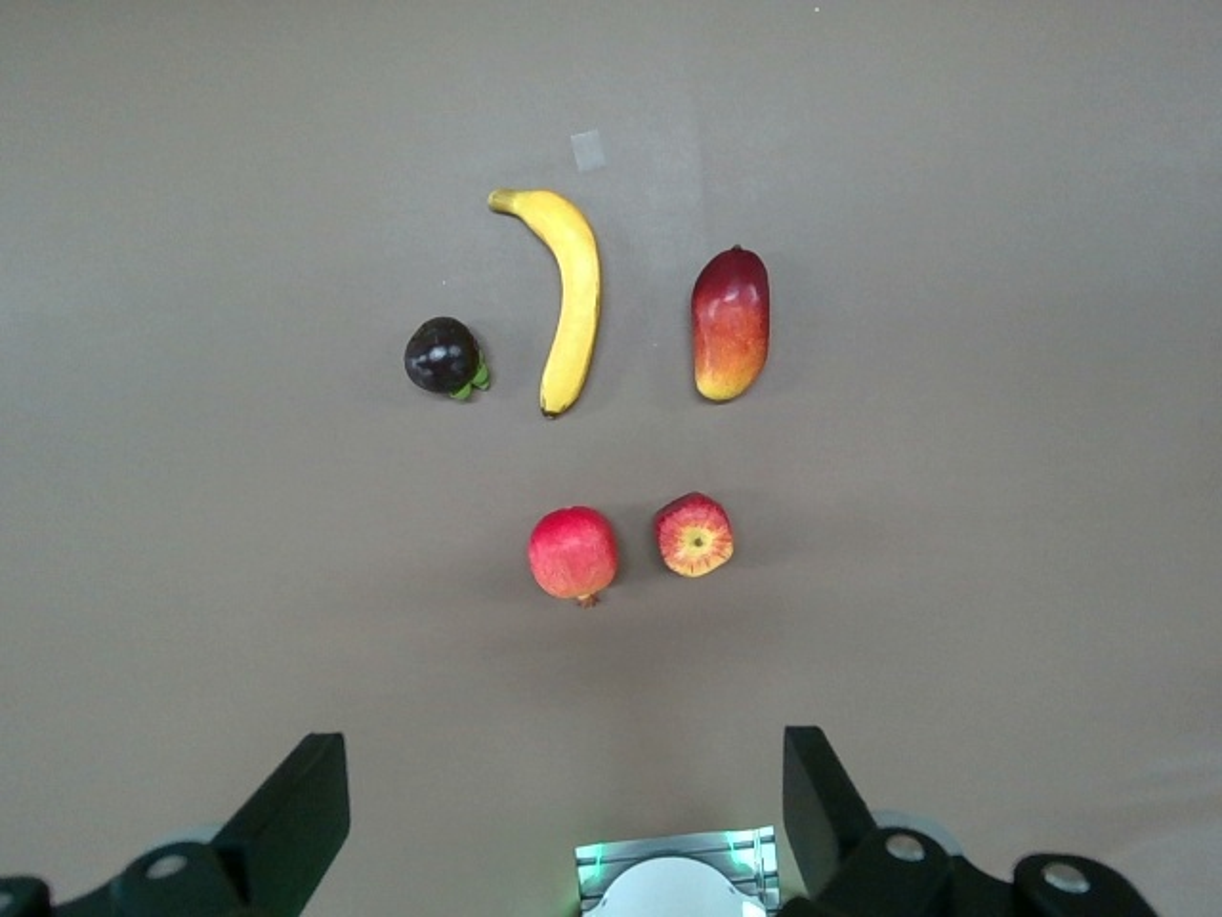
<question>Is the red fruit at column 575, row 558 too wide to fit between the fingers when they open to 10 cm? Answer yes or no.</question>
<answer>No.</answer>
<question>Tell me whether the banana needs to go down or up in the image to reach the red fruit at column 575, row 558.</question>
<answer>Down.</answer>
